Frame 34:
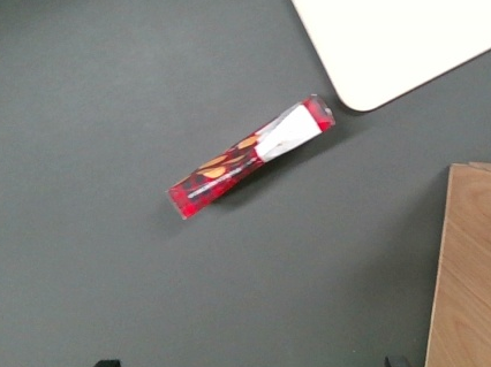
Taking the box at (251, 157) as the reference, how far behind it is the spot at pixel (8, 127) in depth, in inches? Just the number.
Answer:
5.7
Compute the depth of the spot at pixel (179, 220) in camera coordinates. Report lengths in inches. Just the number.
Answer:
25.5
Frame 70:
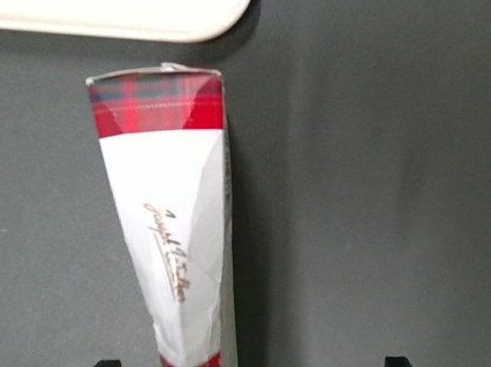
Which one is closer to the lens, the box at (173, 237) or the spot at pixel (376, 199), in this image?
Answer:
box at (173, 237)
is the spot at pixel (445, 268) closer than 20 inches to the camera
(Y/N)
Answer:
Y
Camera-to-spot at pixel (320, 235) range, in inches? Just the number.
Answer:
9.5
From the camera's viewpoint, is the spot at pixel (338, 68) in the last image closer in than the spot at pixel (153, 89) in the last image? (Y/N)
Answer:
N
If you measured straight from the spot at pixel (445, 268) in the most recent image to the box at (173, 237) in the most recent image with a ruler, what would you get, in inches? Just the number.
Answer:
7.0
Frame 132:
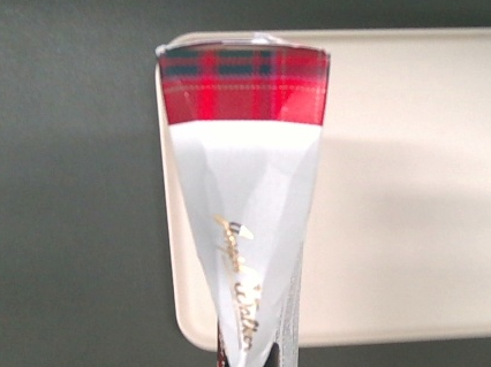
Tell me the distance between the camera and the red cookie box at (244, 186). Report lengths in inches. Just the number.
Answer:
4.6
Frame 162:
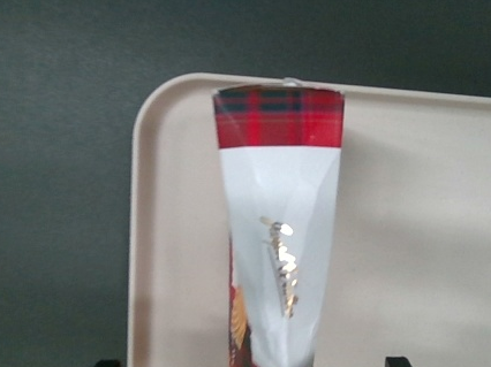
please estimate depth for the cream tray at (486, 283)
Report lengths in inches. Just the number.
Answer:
9.4
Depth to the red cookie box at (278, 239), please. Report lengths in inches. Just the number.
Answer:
4.7
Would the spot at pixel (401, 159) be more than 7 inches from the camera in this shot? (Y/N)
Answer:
Y
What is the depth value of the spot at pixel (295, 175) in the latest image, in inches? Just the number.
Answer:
4.8
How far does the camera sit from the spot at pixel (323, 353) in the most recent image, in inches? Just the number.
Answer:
9.6
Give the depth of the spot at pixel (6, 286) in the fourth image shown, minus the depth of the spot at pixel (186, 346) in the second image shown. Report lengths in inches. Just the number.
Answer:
4.8
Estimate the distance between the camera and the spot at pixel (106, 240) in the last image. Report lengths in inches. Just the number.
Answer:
9.9
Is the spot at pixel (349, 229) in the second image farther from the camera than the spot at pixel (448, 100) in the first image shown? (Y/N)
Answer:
N
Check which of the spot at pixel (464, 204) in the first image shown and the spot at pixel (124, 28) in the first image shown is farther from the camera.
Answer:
spot at pixel (124, 28) in the first image shown
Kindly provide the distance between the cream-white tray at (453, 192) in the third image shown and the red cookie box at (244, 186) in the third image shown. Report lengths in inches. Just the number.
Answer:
12.5
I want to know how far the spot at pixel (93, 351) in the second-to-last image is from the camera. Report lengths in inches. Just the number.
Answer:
16.0
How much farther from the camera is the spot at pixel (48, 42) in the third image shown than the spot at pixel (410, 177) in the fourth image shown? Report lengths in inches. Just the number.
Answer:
5.2
